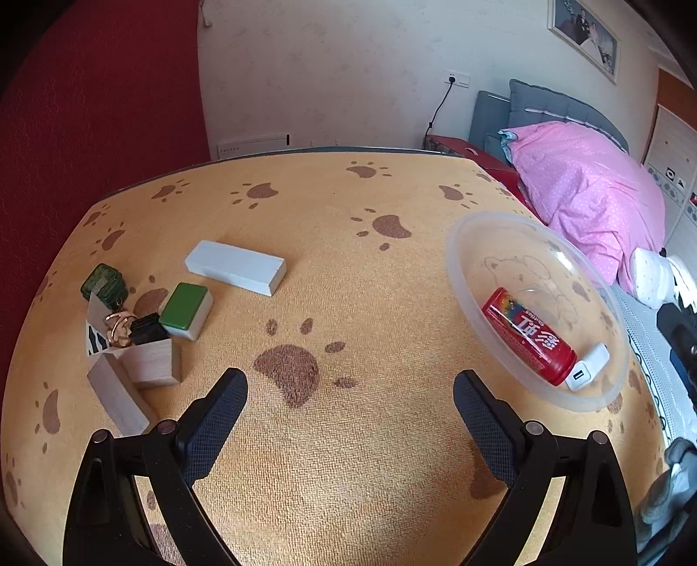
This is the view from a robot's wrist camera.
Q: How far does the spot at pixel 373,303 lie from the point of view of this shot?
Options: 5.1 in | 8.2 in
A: 8.2 in
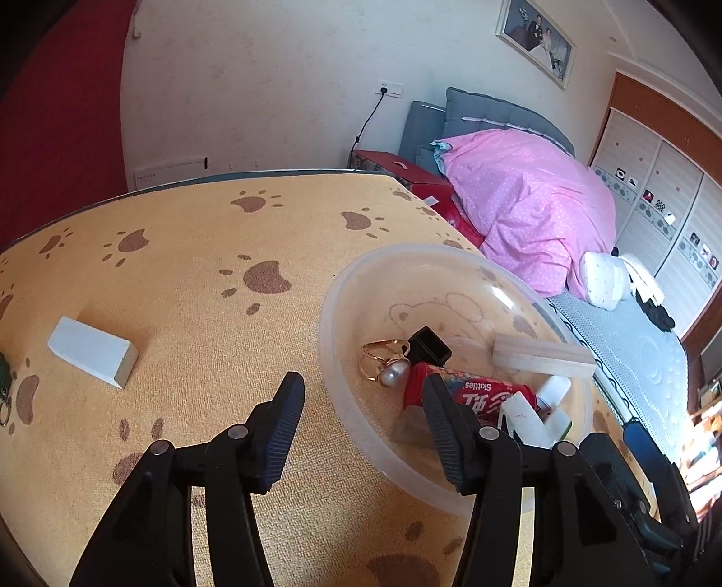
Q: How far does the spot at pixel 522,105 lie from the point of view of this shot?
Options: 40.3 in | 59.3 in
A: 59.3 in
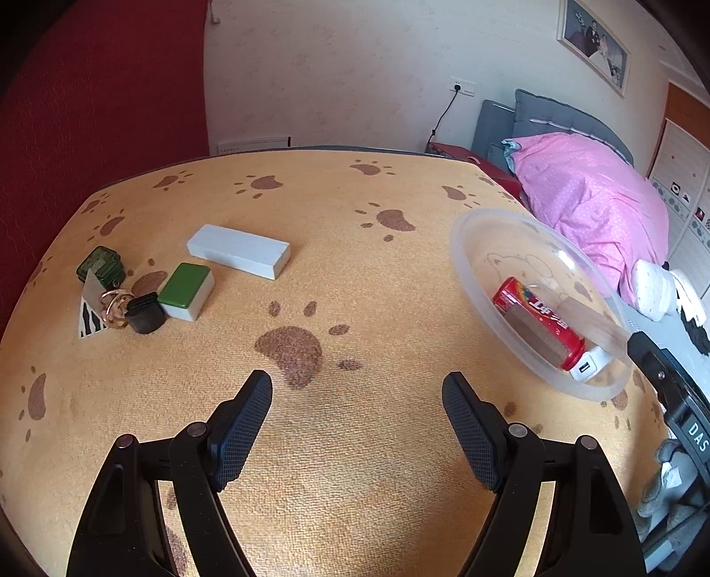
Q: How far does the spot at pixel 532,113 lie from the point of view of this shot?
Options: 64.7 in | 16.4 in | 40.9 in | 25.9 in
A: 40.9 in
